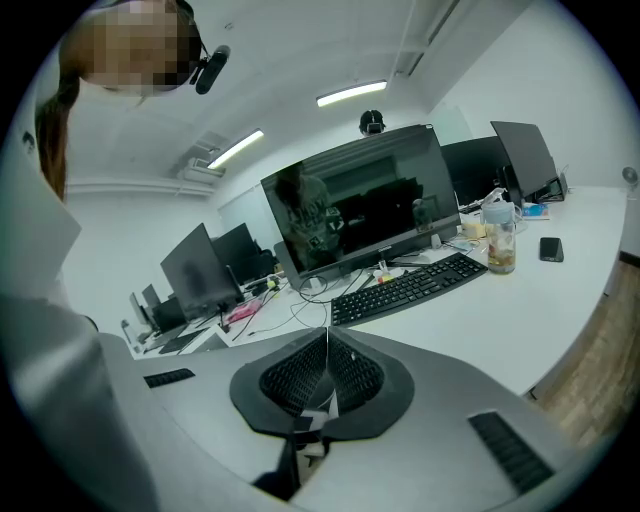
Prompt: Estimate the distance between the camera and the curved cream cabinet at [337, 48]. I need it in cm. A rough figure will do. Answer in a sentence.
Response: I'd need a view that shows the curved cream cabinet, and this one doesn't.

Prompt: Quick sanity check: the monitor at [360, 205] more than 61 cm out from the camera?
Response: No.

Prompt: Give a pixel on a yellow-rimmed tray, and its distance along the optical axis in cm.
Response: I don't see the yellow-rimmed tray anywhere in the frame.

